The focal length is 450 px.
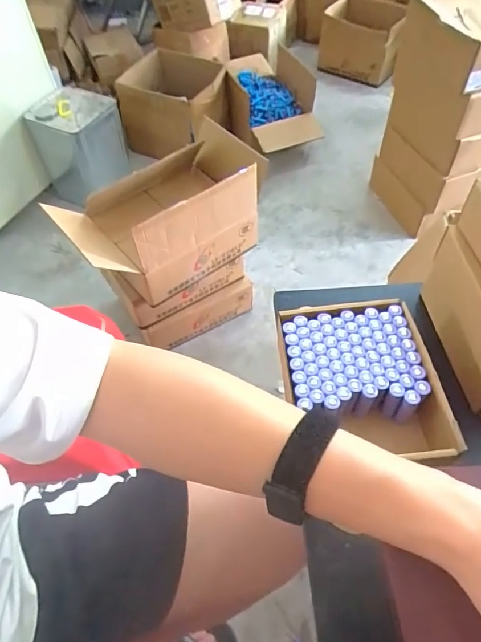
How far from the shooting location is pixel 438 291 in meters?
0.51

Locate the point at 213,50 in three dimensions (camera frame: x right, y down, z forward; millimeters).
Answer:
(-111, -1108, 1833)

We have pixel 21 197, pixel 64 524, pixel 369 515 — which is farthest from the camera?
pixel 21 197

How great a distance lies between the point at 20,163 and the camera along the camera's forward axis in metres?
1.50

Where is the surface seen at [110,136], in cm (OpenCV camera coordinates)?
(-42.5, -60.5, 146.7)

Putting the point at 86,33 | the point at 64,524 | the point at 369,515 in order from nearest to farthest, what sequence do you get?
1. the point at 369,515
2. the point at 64,524
3. the point at 86,33

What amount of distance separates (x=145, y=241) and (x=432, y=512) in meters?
0.80

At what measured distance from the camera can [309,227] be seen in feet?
5.03

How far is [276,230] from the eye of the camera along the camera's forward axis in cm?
154.7

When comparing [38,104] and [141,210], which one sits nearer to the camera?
[141,210]

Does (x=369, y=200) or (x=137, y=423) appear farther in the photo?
(x=369, y=200)

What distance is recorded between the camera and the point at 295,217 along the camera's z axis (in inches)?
61.97

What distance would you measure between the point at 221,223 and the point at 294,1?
1620mm

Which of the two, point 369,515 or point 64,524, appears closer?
point 369,515

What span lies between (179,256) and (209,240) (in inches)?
3.42

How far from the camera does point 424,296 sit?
0.53 metres

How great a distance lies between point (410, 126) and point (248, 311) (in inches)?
29.11

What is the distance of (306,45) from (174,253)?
1686 mm

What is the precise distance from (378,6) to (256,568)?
7.296 feet

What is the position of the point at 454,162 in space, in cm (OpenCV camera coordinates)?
(61.8, -45.7, 129.3)

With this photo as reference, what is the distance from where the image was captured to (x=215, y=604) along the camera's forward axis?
1.621 feet

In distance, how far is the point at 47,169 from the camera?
1.51 meters

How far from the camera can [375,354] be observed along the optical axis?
0.43 m
